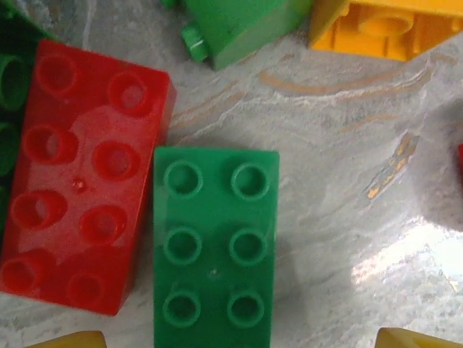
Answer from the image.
After mirroring the image left-to-right, which would appear higher, the long green lego near (213,265) or the red lego near (81,180)? Answer: the red lego
Would the long green lego near (213,265) have to shift left in the image to move horizontally toward the red lego near (81,180)? Answer: yes
To keep a tool well away from the red lego near (81,180), on which side of the long green lego near (213,265) should it wait, right or left in the image? Answer: right
